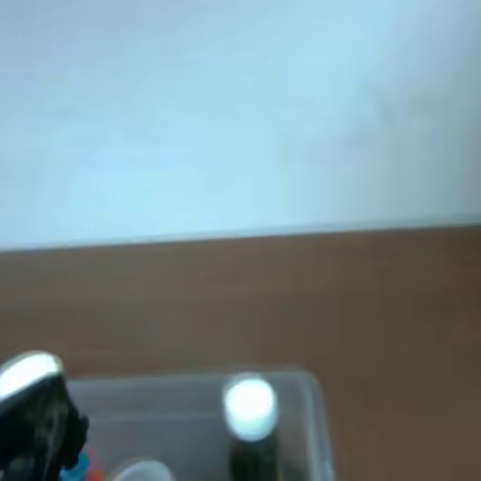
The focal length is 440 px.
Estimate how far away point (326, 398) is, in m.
0.398
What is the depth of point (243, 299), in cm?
53.5
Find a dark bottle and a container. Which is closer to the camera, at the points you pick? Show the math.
Dark bottle: at (250, 406), depth ≈ 25.5 cm
Container: at (155, 414), depth ≈ 32.1 cm
Comparison: 25.5 < 32.1
Closer to the camera: dark bottle
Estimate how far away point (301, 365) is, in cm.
43.6
